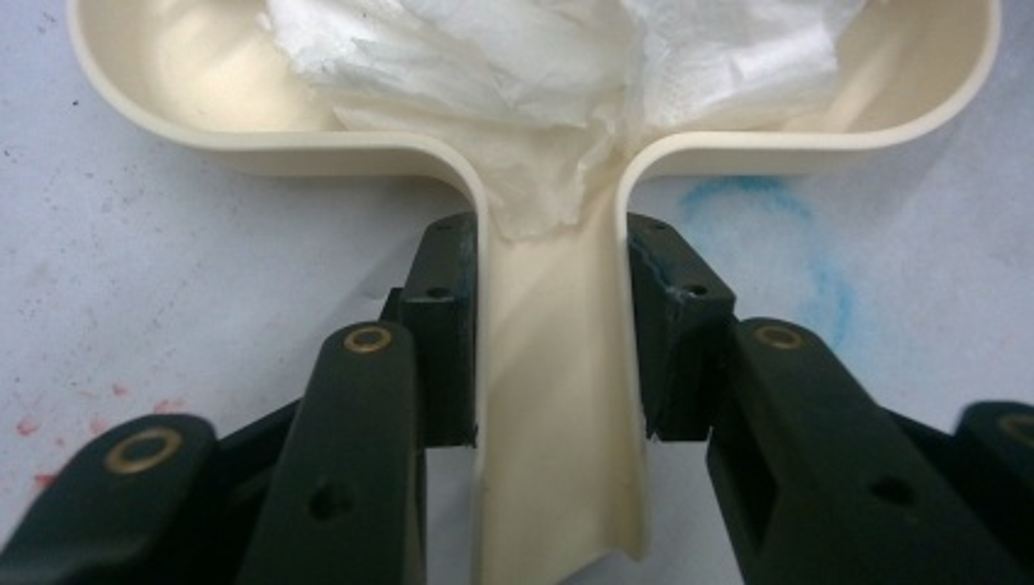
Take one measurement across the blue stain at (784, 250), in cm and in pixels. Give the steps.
Real span ≈ 2.2 cm
Opposite edges: (750, 282), (816, 220)
Span in pixels = √((816 − 750)² + (282 − 220)²) = 91 px
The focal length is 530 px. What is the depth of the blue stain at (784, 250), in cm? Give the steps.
Distance = focal length × real span / span in pixels = 530 × 2.2 / 91 = 12.8 cm
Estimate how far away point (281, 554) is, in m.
0.043
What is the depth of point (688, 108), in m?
0.097
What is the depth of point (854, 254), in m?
0.120
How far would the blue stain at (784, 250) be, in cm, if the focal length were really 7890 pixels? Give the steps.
Distance = focal length × real span / span in pixels = 7890 × 2.2 / 91 = 190.7 cm
